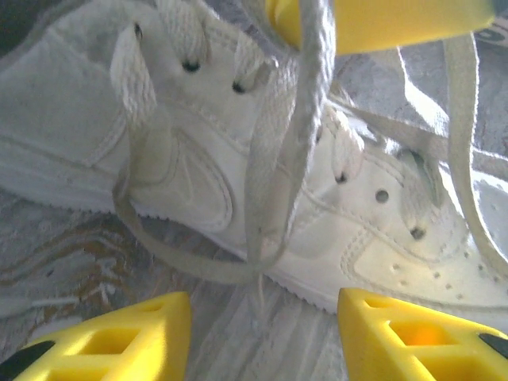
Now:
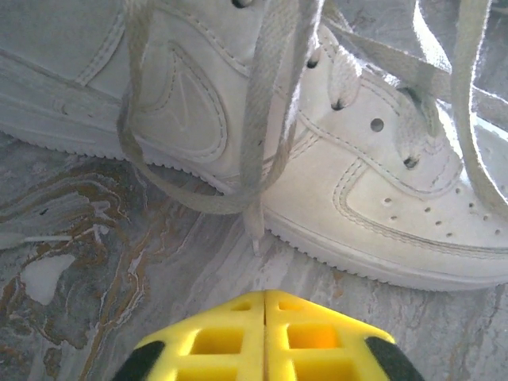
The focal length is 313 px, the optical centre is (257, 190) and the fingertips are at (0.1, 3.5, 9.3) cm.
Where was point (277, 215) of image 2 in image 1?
[285, 275]
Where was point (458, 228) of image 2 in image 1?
[469, 291]
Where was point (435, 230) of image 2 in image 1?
[445, 294]
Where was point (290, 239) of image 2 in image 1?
[298, 292]
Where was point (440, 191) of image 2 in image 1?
[449, 257]
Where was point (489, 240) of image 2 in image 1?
[501, 300]
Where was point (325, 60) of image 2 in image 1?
[328, 136]
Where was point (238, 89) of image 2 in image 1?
[241, 168]
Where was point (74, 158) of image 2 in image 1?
[79, 214]
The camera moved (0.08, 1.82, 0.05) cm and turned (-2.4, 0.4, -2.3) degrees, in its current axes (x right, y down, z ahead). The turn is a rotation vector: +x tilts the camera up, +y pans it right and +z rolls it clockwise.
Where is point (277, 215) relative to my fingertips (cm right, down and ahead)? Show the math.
In image 1: (285, 275)
Lens distortion: small
Corrected for the turn = (285, 275) rotated by (2.4, -0.4, 2.3) degrees = (279, 262)
Parallax in y = 262 − 215 = 47 px
Pixels from centre = 262 − 190 = 72 px
Depth = (focal length × move down − pixels from centre × move ahead) / parallax = (313 × 1.82 − 72 × 0.05) / 47 = (569.66 − 3.6) / 47 = 566.06 / 47 = 12.0 cm
Right of the camera = (x − centre x) × depth / focal length = (277 − 257) × 12.0 / 313 = 0.8 cm
Down from the camera = (y − centre y) × depth / focal length = (215 − 190) × 12.0 / 313 = 1.0 cm
Offset = (right, down, depth) − fingertips = (0.8, 1.0, 12.0) − (0.1, 3.5, 9.3) = (0.7, -2.5, 2.7) cm
Between the fingers? no
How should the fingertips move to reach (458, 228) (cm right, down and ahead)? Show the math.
In image 1: (469, 291)
Lens distortion: small
Corrected for the turn = (469, 291) rotated by (2.4, -0.4, 2.3) degrees = (459, 284)
Parallax in y = 284 − 228 = 56 px
Pixels from centre = 284 − 190 = 94 px
Depth = (focal length × move down − pixels from centre × move ahead) / parallax = (313 × 1.82 − 94 × 0.05) / 56 = (569.66 − 4.7) / 56 = 564.96 / 56 = 10.1 cm
Right of the camera = (x − centre x) × depth / focal length = (458 − 257) × 10.1 / 313 = 6.5 cm
Down from the camera = (y − centre y) × depth / focal length = (228 − 190) × 10.1 / 313 = 1.2 cm
Offset = (right, down, depth) − fingertips = (6.5, 1.2, 10.1) − (0.1, 3.5, 9.3) = (6.4, -2.3, 0.8) cm
Between the fingers? no
